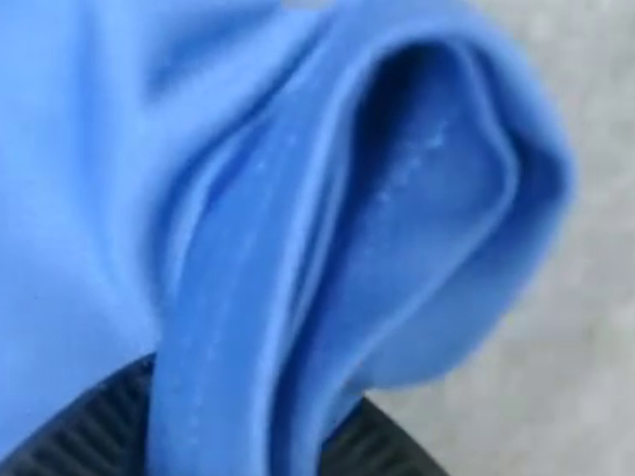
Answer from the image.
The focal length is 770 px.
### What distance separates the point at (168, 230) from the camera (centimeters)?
I'd estimate 13.1 centimeters.

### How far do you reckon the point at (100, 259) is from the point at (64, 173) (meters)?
It's about 0.016 meters.

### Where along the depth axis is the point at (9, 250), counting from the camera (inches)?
It's 5.3 inches away.

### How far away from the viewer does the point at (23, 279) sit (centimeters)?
Depth: 13.6 centimeters.

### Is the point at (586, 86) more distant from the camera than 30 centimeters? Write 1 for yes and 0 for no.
0

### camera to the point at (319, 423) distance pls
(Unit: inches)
It's roughly 4.4 inches from the lens.

